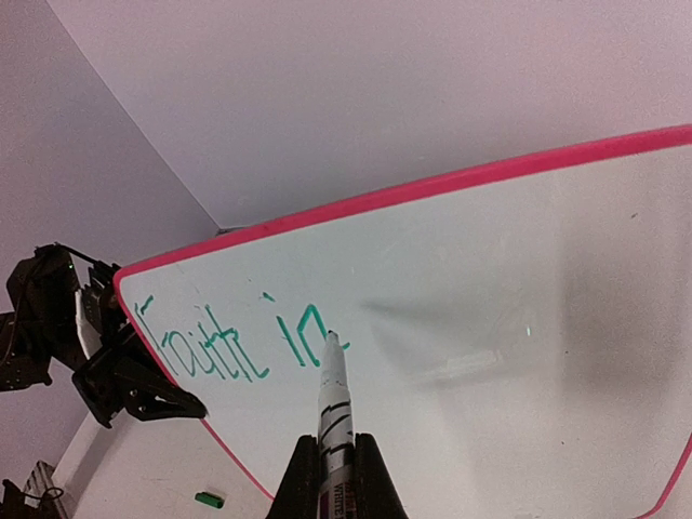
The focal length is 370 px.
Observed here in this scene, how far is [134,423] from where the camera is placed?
1.817ft

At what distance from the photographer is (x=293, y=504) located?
2.47 inches

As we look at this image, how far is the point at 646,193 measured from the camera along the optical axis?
9.4 centimetres

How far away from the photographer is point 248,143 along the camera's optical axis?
2.211 ft

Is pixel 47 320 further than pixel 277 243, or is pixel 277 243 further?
pixel 47 320

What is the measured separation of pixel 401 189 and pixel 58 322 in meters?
0.331

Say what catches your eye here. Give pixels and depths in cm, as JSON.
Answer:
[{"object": "marker", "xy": [333, 402], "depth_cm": 10.2}]

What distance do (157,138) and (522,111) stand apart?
769 mm

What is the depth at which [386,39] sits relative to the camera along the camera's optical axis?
0.417 m

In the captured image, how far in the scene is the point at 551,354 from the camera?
0.136 m

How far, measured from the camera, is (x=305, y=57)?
1.594 feet

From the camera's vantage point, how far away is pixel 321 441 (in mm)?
88

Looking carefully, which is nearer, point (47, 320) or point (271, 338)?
point (271, 338)

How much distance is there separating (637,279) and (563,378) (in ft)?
0.186

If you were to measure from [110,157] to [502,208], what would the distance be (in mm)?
872

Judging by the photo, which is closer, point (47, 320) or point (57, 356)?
point (47, 320)

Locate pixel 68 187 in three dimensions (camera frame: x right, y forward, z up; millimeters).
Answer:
(-582, 654, 159)

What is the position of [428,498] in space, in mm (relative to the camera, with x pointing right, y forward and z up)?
(65, 222, -169)
